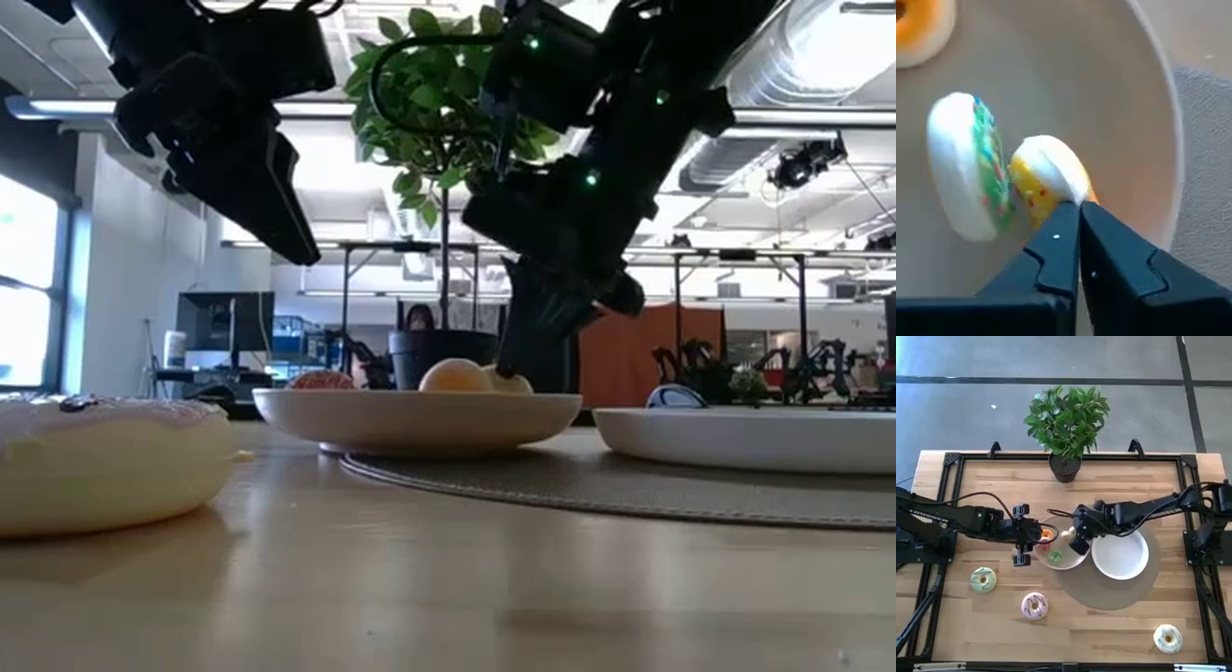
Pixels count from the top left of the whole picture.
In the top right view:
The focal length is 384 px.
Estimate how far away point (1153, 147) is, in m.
0.131
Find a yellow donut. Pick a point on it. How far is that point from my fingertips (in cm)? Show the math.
Where the fingertips would meet: pixel (1079, 216), depth ~ 10.9 cm
Yellow donut: pixel (1042, 178), depth ~ 11.3 cm
Forward = object depth - fingertip depth = 11.3 - 10.9 = 0.4 cm
Right of the fingertips ~ -1.0 cm
Down from the fingertips ~ -1.1 cm
Straight-line distance = sqrt(forward**2 + right**2 + down**2) = sqrt(0.4**2 + (-1.0)**2 + (-1.1)**2) = 1.5 cm
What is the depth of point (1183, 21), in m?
0.170
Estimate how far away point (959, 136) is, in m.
0.111
